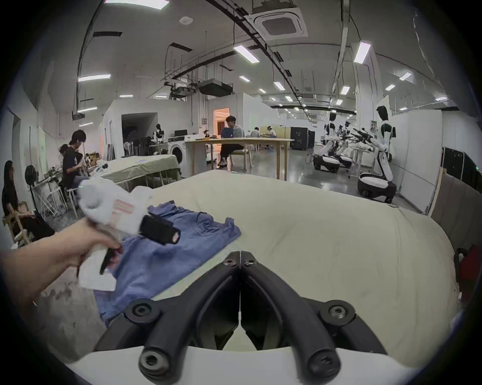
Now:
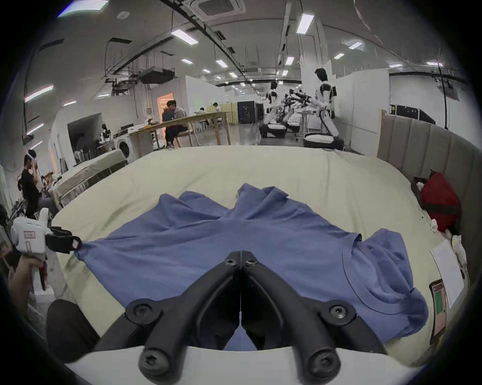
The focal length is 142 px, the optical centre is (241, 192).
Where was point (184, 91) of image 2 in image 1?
[240, 108]
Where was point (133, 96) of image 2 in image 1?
[190, 103]
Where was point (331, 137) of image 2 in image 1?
[386, 182]
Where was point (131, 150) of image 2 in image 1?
[184, 157]
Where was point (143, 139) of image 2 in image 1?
[198, 149]
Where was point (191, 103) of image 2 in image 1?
[246, 121]
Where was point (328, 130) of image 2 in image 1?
[384, 174]
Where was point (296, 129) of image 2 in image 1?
[348, 164]
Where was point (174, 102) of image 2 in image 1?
[233, 119]
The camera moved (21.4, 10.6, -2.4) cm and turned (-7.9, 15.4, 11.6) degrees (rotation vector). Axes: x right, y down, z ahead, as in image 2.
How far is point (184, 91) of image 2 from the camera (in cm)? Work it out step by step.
In image 1: (240, 108)
Lens distortion: too large to triangulate
Depth by eye ~ 531.5 cm
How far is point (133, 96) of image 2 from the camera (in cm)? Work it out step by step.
In image 1: (190, 103)
Lens distortion: too large to triangulate
Depth by eye ~ 487.8 cm
